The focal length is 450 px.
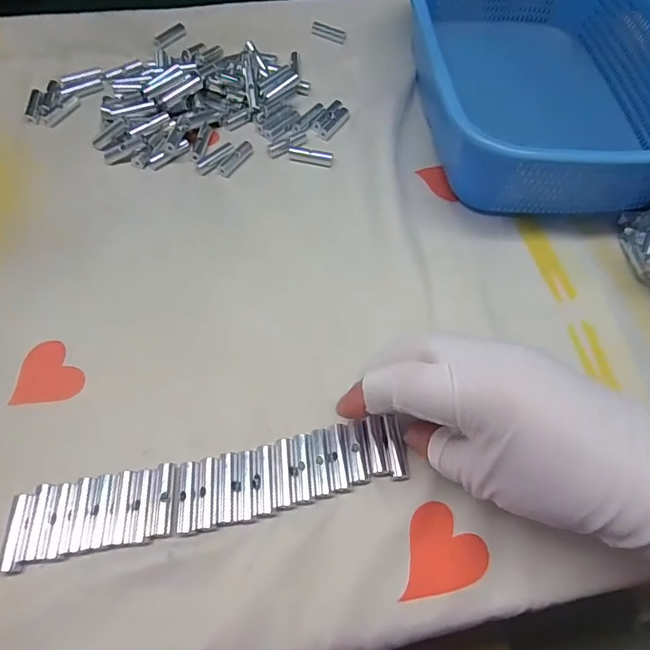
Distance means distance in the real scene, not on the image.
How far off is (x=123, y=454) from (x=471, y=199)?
28.7cm

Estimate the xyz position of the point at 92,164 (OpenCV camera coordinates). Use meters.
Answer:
(-0.180, -0.124, 0.353)

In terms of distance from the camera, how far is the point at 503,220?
13.40 inches

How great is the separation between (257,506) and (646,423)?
178mm

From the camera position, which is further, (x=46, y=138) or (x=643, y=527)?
(x=46, y=138)

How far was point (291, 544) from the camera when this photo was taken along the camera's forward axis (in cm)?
22.7

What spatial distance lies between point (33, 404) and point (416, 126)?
0.349 meters

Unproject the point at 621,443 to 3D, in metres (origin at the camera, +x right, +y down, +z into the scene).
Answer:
(0.114, 0.046, 0.174)

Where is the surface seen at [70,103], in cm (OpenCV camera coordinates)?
(-21.4, -18.6, 38.1)

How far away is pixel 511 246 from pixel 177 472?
0.869 ft

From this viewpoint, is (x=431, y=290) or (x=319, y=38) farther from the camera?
(x=319, y=38)

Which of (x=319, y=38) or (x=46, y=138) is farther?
(x=319, y=38)

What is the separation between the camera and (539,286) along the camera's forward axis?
311 mm

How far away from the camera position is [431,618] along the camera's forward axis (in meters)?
0.216

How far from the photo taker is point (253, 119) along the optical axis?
1.253 ft

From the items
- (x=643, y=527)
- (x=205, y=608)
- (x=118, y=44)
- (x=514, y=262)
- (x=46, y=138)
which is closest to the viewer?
(x=643, y=527)

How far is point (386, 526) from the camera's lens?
0.764 feet

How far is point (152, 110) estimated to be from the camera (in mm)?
365

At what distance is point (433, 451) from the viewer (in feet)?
0.717

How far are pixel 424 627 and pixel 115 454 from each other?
0.179 meters

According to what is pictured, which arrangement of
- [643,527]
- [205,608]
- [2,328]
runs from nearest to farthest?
[643,527] → [205,608] → [2,328]

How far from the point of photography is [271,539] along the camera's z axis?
22.8 centimetres
